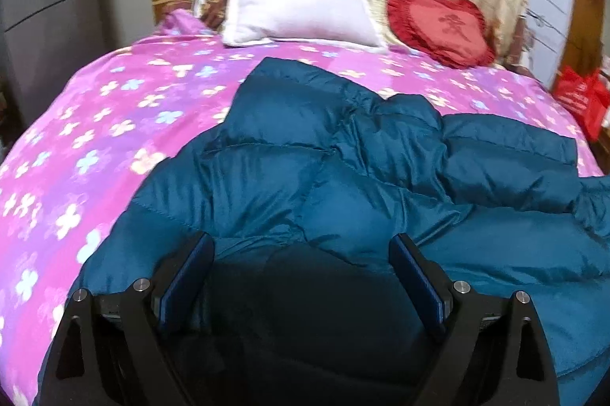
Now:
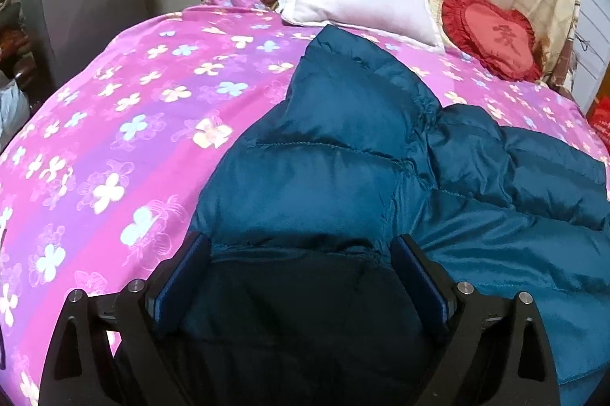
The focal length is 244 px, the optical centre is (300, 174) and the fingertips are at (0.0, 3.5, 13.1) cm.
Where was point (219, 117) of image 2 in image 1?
[154, 145]
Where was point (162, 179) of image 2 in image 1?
[107, 205]
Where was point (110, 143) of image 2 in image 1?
[69, 178]
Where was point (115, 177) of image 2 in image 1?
[73, 207]
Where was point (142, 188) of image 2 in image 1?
[93, 214]
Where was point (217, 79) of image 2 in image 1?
[157, 110]
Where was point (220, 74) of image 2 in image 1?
[160, 104]
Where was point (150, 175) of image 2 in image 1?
[99, 203]
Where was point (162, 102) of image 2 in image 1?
[110, 136]
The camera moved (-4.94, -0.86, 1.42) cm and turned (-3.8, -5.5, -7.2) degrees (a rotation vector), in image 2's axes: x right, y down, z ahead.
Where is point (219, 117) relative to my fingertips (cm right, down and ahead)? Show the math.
Same point in image 1: (154, 145)
Lens distortion: too large to triangulate
Estimated depth ≈ 22.5 cm
Right of the camera ≈ -7.9 cm
Down from the camera ≈ -5.6 cm
Offset = (right, down, depth) - fingertips = (-7.9, -5.6, 22.5) - (0.0, 3.5, 13.1) = (-7.9, -9.1, 9.4) cm
Would closing now pinch that exact spot? no
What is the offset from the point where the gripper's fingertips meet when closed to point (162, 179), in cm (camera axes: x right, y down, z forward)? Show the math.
Same point in image 1: (107, 205)
Lens distortion: too large to triangulate
Estimated depth ≈ 17.4 cm
Right of the camera ≈ -11.1 cm
Down from the camera ≈ 0.4 cm
Offset = (right, down, depth) - fingertips = (-11.1, 0.4, 17.4) - (0.0, 3.5, 13.1) = (-11.1, -3.1, 4.3) cm
Would closing now pinch that exact spot? no
